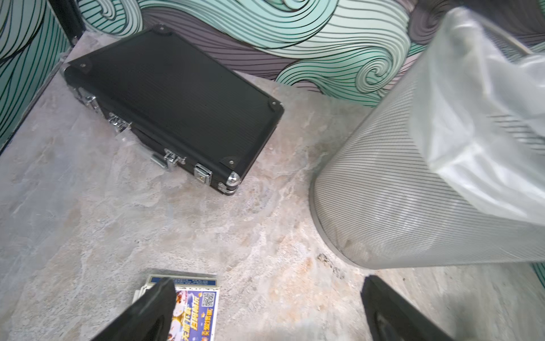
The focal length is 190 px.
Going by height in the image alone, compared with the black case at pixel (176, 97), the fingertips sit lower.
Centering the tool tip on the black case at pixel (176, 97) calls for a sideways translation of 149 mm to the left.
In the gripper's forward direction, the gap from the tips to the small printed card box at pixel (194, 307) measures 80 mm.
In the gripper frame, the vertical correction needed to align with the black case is 52 mm up.
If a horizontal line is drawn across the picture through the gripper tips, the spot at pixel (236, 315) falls below it.
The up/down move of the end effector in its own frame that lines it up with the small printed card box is 159 mm down.
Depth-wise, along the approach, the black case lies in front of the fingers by 264 mm.
